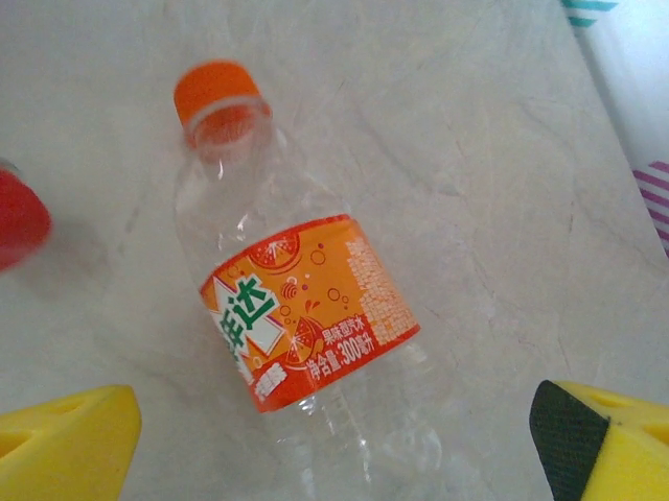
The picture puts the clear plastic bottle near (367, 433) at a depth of 159 mm.
